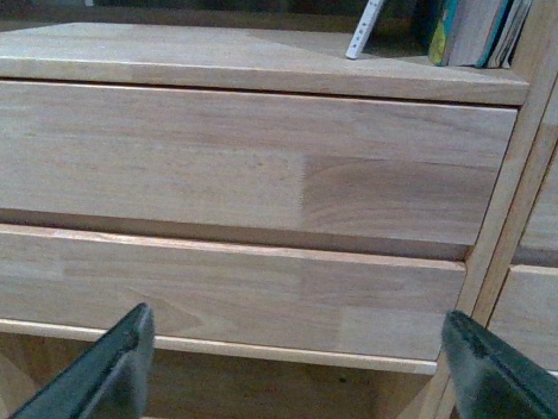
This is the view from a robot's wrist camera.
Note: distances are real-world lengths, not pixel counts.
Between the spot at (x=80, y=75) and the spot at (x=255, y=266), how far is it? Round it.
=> 9 in.
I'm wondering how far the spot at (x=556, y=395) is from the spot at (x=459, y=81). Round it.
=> 13 in.
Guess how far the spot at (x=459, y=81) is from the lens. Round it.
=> 15 in.
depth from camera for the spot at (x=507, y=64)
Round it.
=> 16 in.
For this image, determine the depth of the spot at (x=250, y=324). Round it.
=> 20 in.
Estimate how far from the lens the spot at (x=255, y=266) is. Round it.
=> 19 in.
